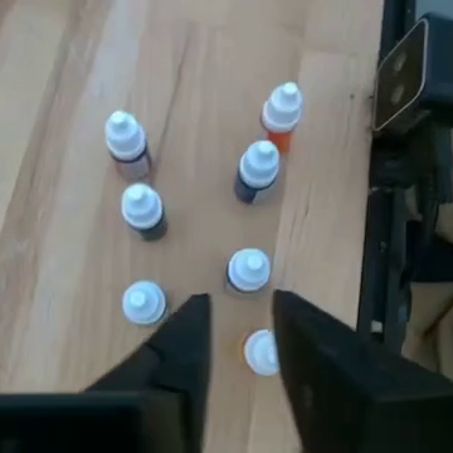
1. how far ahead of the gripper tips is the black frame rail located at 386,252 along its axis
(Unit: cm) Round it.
about 10 centimetres
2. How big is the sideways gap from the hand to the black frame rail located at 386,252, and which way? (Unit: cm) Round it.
8 centimetres right
